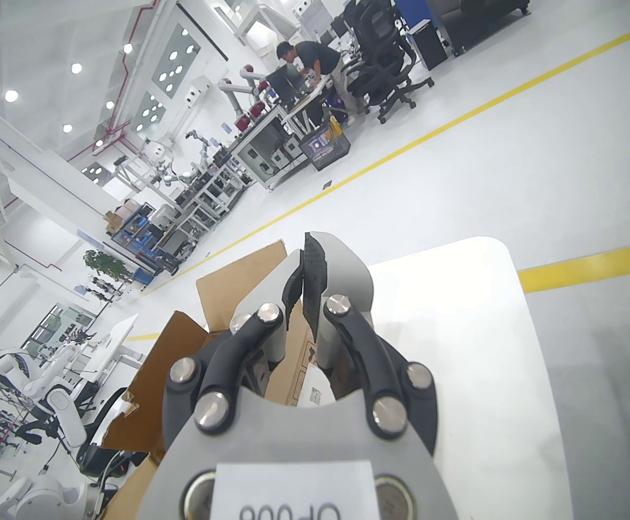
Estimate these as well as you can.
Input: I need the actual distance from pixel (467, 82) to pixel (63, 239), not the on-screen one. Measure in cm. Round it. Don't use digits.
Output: seven hundred thirteen centimetres
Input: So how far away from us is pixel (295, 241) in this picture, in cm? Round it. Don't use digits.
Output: two hundred twenty-seven centimetres
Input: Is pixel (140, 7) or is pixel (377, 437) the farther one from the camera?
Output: pixel (140, 7)
